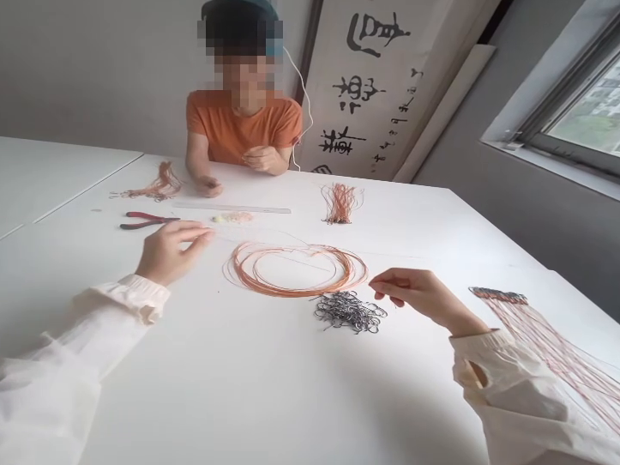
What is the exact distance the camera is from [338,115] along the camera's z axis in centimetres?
168.9

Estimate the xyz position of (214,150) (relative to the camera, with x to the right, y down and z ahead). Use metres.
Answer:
(-0.343, -0.378, 0.970)

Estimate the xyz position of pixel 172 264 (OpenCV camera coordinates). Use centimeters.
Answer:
(-17.4, 5.3, 32.4)

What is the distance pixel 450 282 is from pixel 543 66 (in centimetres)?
120.9

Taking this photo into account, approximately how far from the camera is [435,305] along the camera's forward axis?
0.344m

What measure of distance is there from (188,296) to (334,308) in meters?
0.256

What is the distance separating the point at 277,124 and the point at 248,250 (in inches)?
23.38

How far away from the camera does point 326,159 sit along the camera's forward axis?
1.935 meters

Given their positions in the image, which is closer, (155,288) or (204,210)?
(155,288)

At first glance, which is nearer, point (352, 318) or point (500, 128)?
point (352, 318)

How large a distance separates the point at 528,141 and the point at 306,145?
1.119 metres

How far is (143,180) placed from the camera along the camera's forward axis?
2.582 feet

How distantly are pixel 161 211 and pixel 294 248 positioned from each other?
364 millimetres

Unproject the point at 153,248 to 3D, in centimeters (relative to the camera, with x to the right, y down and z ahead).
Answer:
(-20.1, 2.7, 32.8)

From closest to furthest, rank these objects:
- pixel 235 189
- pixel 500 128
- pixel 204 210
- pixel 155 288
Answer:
pixel 155 288 → pixel 204 210 → pixel 235 189 → pixel 500 128

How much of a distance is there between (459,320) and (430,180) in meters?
1.699

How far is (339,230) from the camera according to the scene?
72.4 centimetres

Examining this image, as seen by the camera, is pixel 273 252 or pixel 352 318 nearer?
pixel 352 318

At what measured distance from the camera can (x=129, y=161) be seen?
0.870m

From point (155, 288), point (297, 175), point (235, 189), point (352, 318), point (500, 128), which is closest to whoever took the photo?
point (155, 288)

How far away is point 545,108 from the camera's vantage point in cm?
127.6

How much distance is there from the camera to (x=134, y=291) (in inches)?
11.32

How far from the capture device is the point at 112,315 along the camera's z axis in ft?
0.876
